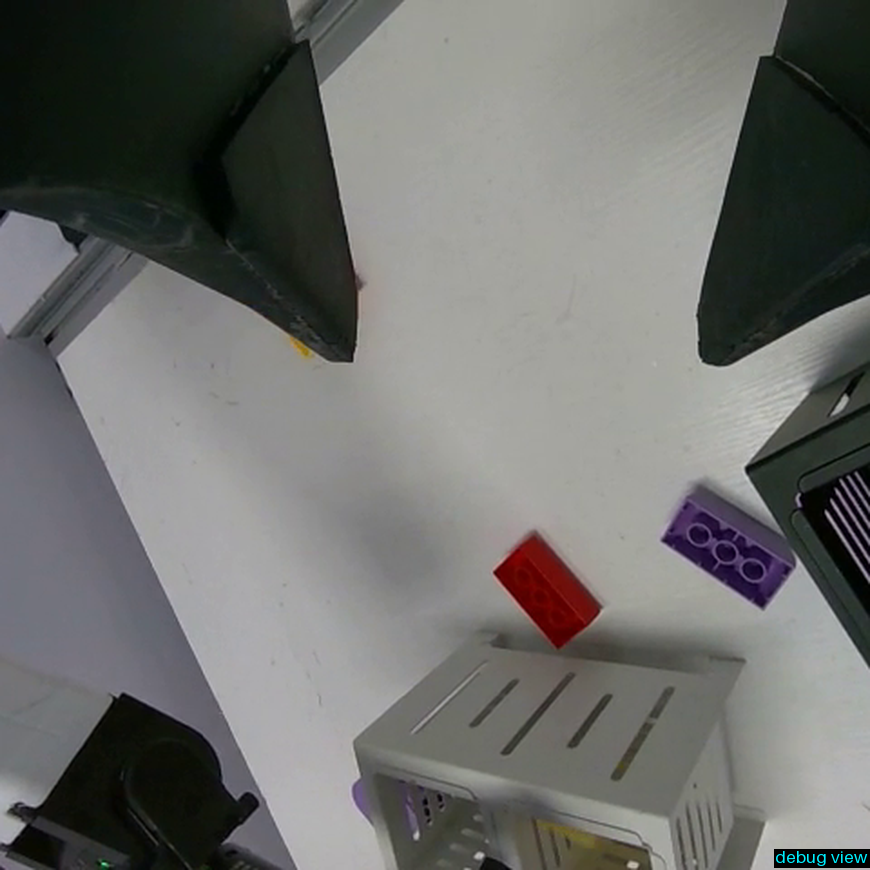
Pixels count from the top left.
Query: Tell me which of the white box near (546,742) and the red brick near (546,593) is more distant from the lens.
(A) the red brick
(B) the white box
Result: (A) the red brick
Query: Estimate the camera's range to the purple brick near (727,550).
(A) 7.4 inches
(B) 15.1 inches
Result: (B) 15.1 inches
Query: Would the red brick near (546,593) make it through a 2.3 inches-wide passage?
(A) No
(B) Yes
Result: (B) Yes
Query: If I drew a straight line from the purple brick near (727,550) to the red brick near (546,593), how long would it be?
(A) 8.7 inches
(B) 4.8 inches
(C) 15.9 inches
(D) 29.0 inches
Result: (B) 4.8 inches
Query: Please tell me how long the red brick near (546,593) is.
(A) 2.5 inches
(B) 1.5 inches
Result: (A) 2.5 inches
